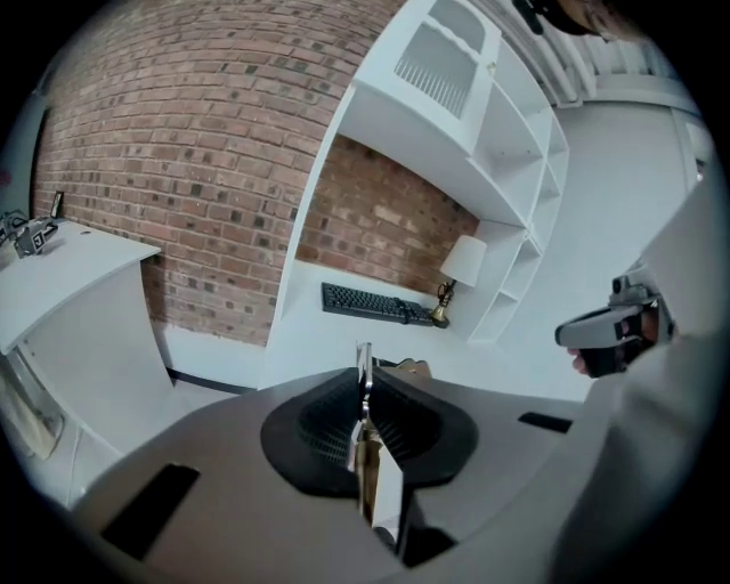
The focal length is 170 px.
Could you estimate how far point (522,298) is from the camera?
0.663 m.
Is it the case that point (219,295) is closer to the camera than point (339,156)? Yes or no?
No.
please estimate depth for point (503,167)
0.539 m.
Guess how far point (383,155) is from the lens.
0.526 m.
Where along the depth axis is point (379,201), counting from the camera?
0.600 m.
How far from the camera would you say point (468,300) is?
0.662 m.
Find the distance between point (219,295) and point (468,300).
1.020 m.
